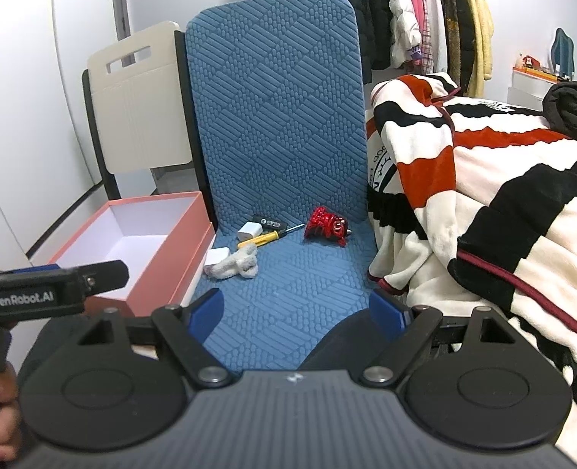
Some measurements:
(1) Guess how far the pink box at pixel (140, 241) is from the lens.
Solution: 68.1 centimeters
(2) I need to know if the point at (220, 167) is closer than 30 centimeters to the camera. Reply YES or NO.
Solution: NO
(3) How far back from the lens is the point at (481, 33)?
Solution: 116.5 centimeters
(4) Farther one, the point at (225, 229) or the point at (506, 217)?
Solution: the point at (225, 229)
